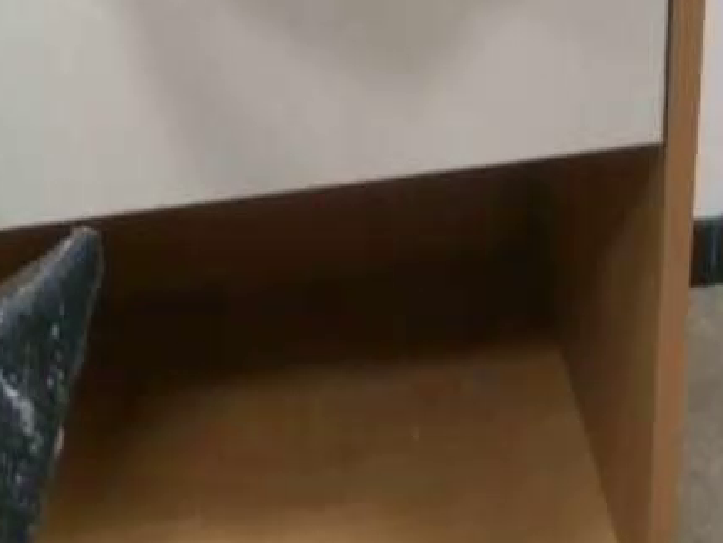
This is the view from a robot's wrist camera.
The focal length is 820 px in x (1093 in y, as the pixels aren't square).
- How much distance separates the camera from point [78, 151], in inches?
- Roughly 12.8 in from the viewpoint.
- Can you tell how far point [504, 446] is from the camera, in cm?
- I'd estimate 55.9 cm.
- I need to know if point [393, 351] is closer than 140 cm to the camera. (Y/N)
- Y.
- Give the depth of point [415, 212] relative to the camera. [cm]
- The camera is 69.9 cm from point [415, 212].
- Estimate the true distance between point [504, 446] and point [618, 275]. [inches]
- About 6.3 in apart.
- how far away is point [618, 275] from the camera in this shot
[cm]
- Maybe 42.9 cm.
